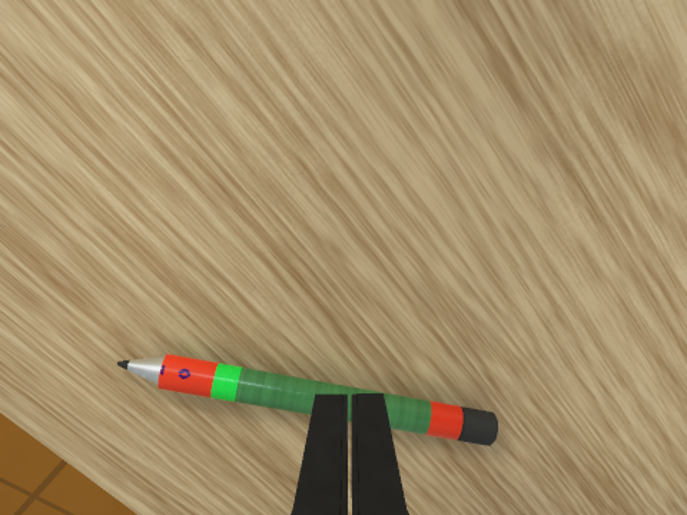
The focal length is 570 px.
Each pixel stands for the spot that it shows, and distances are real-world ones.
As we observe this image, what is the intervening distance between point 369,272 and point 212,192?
0.184 ft

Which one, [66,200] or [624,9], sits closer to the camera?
[624,9]

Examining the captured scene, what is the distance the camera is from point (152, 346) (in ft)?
0.67

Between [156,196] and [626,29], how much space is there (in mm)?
142

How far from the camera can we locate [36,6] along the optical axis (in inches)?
6.03

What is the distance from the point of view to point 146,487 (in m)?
0.24

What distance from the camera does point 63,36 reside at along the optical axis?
15.6cm

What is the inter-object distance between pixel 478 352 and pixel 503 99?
0.291 feet

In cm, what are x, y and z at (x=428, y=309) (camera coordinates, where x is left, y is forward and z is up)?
(-2.9, 19.4, -1.8)

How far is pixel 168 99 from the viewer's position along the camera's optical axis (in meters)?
0.16

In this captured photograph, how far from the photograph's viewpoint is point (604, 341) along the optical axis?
19.8cm

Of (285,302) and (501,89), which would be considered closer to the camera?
(501,89)

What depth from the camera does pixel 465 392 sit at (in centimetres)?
21.0

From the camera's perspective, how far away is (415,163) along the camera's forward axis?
17.0 centimetres

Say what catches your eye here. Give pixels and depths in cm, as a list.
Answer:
- marker (302, 395): 19.9 cm

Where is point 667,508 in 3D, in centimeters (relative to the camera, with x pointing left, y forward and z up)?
(-13.6, 23.6, -10.5)

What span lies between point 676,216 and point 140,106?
165 mm
